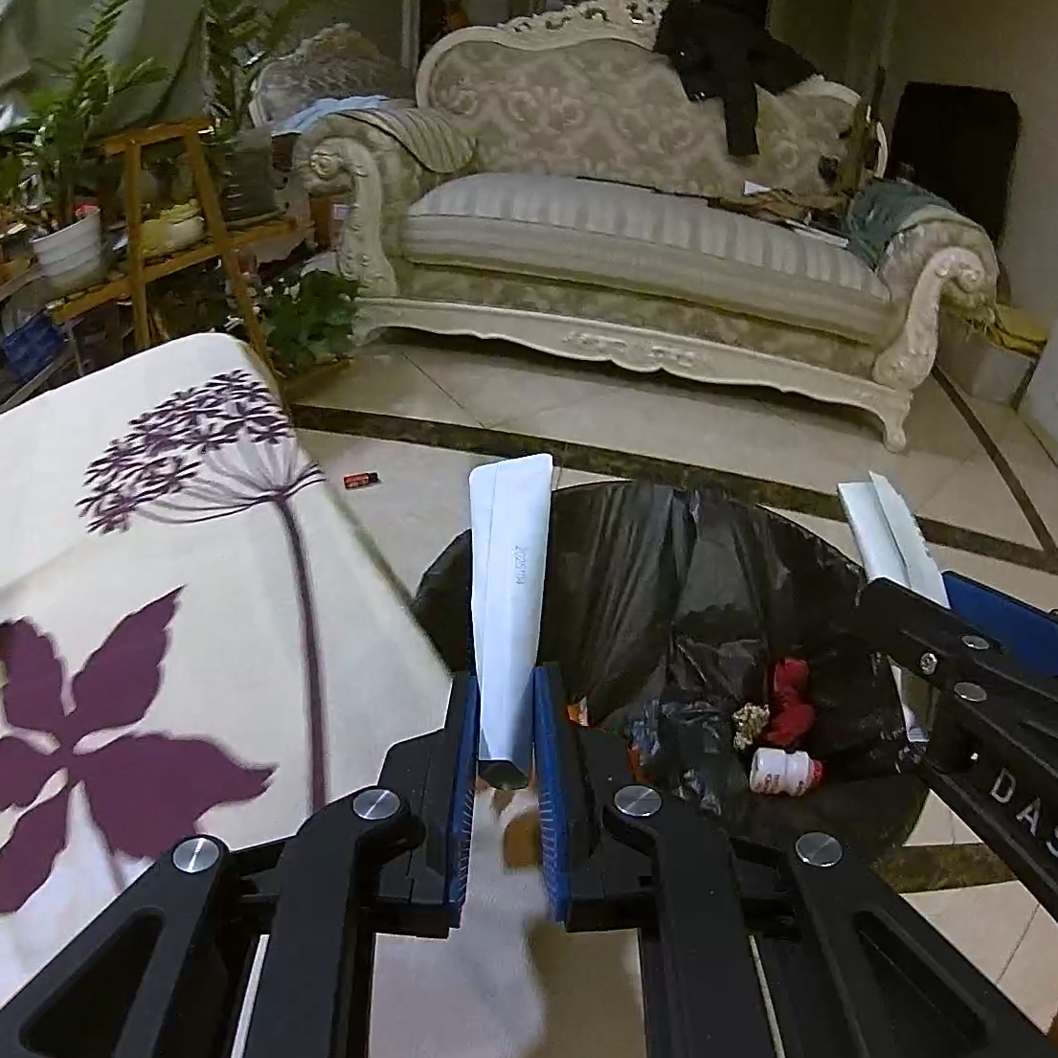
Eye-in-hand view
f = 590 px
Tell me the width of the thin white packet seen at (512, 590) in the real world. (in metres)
0.015 m
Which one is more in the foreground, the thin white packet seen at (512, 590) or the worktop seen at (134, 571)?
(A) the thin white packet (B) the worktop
(A)
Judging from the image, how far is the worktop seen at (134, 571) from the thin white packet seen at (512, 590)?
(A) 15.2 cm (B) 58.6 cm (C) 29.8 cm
(A)
